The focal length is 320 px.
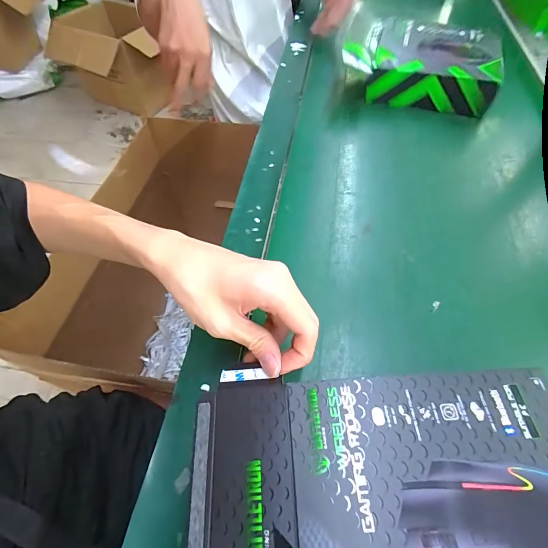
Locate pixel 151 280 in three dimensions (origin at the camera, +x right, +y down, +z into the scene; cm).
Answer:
(-38.5, 2.0, 101.5)

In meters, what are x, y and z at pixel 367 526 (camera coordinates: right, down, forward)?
(0.052, 0.141, 0.180)

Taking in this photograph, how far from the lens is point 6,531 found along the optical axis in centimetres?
28.5

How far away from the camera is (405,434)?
0.20 meters

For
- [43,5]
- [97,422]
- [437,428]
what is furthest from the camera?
[43,5]

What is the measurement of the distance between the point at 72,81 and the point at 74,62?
1.952ft

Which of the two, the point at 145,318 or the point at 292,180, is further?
the point at 145,318

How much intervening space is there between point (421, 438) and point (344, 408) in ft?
0.16

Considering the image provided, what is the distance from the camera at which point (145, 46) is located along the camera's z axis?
141.0 cm

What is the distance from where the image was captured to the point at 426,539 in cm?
17.6

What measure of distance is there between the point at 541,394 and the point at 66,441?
0.45 m

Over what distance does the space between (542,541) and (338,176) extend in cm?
36.6

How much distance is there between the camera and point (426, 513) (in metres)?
0.18

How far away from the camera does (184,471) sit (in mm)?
246

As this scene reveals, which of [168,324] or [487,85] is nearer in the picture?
[487,85]

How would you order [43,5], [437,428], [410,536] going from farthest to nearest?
1. [43,5]
2. [437,428]
3. [410,536]

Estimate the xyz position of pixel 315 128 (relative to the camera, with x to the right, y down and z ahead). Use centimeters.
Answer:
(6.3, -22.0, 48.9)

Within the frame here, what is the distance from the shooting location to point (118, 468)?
38.1 cm

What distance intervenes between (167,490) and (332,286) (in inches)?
8.77

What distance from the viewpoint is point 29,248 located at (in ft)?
0.95

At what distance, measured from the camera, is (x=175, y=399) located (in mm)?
276

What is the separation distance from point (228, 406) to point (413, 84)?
19.93 inches

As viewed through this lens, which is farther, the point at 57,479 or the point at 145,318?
the point at 145,318
